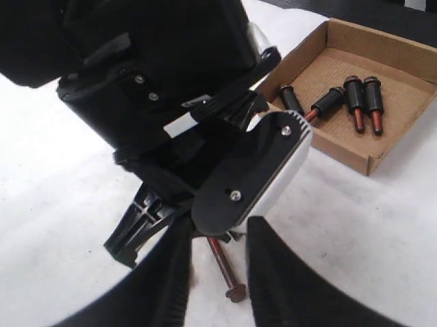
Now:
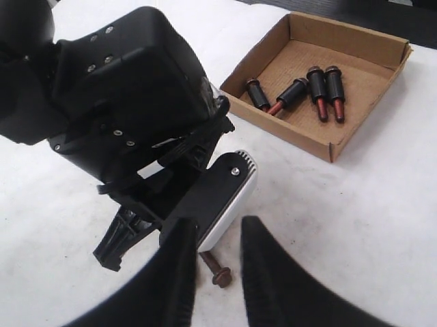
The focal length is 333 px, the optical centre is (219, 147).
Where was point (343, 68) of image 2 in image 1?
[382, 79]
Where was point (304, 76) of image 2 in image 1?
[340, 85]
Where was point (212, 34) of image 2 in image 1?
hidden
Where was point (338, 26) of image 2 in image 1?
[379, 36]
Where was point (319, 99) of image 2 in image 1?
[357, 110]
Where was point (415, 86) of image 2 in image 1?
out of view
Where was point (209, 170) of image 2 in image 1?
moved
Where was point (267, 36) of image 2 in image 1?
[304, 42]
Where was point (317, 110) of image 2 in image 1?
[354, 120]
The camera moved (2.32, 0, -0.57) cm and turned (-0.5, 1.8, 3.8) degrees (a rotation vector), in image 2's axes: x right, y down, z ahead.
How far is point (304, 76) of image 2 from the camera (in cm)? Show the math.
Same point in image 1: (340, 85)
Lens distortion: small
Without the rotation = (340, 85) rotated by (0.5, -1.8, -3.8) degrees = (324, 75)
Parallax in x = 324 - 304 = 20 px
Pixels from centre = 324 - 219 = 105 px
Depth = (focal length × move right - pixels from centre × move ahead) / parallax = (333 × 2.32 - 105 × (-0.57)) / 20 = (772.56 - (-59.85)) / 20 = 832.41 / 20 = 41.6 cm
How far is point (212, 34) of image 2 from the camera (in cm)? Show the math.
Same point in image 1: hidden, so can't triangulate
Depth ≈ 52.2 cm
